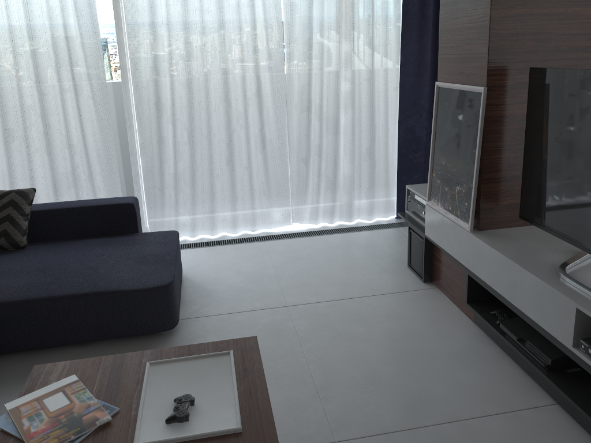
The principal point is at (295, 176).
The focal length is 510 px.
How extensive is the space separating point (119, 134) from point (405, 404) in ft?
9.27

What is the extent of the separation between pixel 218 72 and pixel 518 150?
2.20 m

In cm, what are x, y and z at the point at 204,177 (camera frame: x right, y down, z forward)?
(-70, 1, 392)

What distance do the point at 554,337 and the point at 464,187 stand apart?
849 millimetres

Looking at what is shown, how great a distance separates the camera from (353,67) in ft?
12.8

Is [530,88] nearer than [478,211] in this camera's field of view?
Yes

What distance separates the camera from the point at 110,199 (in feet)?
10.8

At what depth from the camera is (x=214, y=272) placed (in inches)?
132

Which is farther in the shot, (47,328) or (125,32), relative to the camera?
(125,32)

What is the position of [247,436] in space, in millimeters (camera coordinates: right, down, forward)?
(-137, 740, 1449)

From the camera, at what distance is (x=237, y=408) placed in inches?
60.9

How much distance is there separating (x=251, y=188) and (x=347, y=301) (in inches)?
54.7

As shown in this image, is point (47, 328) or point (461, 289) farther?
point (461, 289)

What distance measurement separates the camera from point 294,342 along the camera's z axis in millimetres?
2516

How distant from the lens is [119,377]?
174cm

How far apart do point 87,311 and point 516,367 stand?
2.02m

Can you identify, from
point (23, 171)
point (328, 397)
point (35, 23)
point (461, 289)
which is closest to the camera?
point (328, 397)

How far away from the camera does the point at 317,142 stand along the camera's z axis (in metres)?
4.01

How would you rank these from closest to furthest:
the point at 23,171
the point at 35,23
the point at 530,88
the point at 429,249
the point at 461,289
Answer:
the point at 530,88 → the point at 461,289 → the point at 429,249 → the point at 35,23 → the point at 23,171

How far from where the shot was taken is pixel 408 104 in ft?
13.3

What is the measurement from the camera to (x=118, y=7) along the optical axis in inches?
143

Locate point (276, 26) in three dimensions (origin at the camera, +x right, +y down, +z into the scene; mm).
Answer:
(-138, -1099, 3739)

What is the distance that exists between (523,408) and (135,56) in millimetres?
3129
